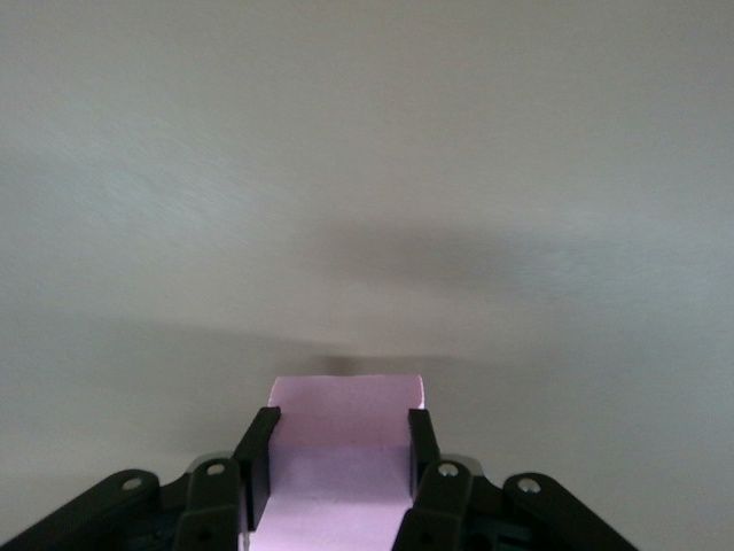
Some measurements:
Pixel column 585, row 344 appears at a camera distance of 10 inches.
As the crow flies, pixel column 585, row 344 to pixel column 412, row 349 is 4 inches.
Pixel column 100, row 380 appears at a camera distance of 9 inches.
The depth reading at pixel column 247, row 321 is 9 inches.
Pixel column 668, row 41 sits 9 inches from the camera.
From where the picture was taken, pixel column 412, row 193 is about 9 inches away.
